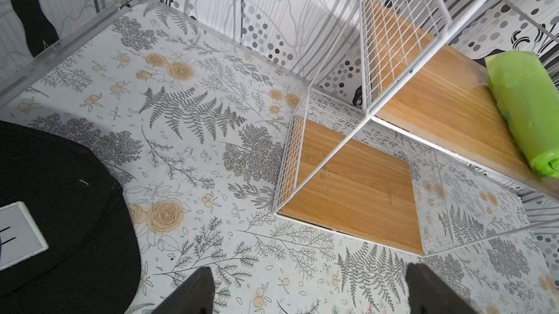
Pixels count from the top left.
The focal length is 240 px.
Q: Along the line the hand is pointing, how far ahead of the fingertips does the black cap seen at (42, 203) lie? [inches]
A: 3.9
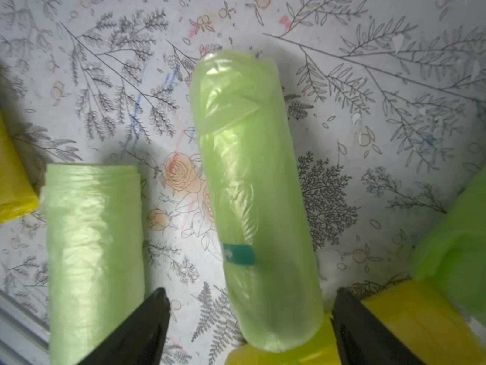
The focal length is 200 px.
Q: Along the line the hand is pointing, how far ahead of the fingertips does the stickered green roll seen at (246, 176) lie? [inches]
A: 1.1
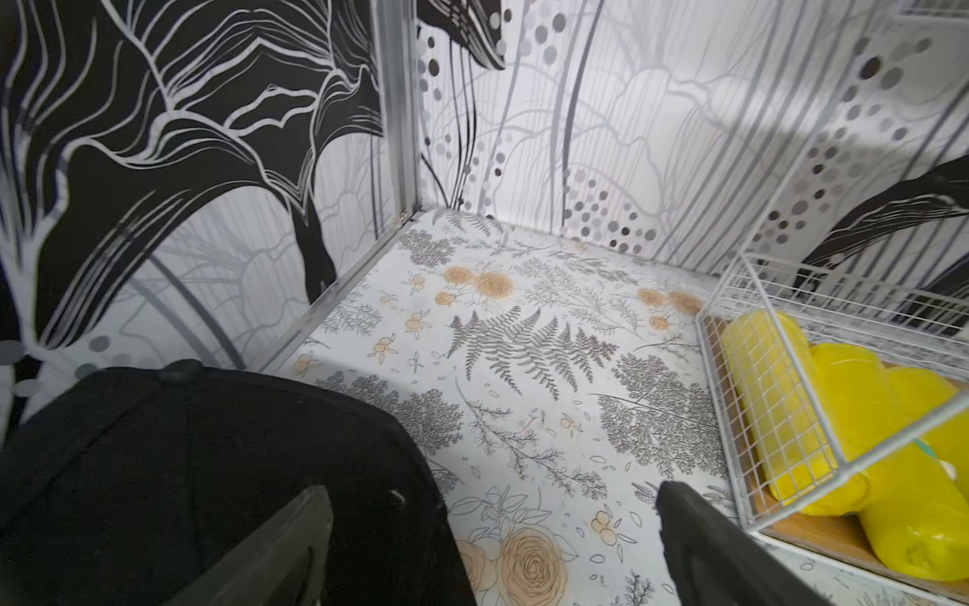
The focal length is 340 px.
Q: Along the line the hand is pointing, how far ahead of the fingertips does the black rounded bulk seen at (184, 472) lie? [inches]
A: 0.8
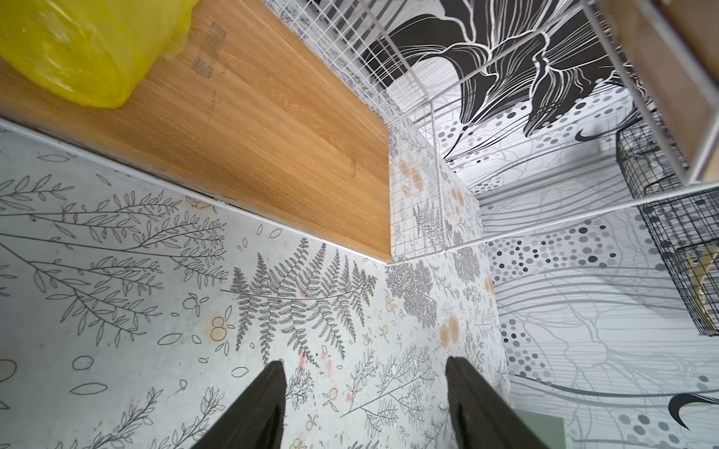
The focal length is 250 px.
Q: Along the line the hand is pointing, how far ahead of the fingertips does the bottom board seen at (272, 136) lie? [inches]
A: 6.0
